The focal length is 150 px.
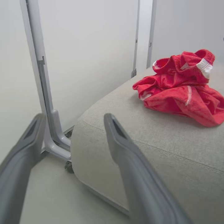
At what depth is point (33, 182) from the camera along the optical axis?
0.622 m

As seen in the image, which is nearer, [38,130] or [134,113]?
[38,130]

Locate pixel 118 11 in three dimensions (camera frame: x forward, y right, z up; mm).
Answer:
(1067, 52, 707)

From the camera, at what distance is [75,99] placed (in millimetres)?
857

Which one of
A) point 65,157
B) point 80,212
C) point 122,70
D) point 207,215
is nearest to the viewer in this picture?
point 207,215

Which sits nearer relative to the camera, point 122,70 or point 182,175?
point 182,175

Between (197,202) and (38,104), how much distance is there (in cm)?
60.1

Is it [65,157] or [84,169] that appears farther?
[65,157]

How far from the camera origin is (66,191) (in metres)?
0.607

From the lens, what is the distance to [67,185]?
63.3 cm

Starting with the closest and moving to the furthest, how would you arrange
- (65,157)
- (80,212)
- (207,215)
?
(207,215), (80,212), (65,157)

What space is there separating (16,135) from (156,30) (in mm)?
1390

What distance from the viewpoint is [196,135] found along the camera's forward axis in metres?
0.372

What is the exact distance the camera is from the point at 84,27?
0.776 m

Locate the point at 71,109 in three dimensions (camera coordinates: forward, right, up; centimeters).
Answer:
(84.1, -22.8, 1.5)

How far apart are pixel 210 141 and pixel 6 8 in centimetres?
66.3

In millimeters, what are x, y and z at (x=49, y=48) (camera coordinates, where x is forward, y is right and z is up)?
(606, -263, 275)

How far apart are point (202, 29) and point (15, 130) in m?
1.366

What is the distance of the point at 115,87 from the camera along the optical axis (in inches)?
51.72

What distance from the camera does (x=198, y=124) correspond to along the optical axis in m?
0.395

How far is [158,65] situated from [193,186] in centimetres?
32.8

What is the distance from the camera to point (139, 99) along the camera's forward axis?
52.5 cm

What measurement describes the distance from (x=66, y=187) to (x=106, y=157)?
0.341 metres
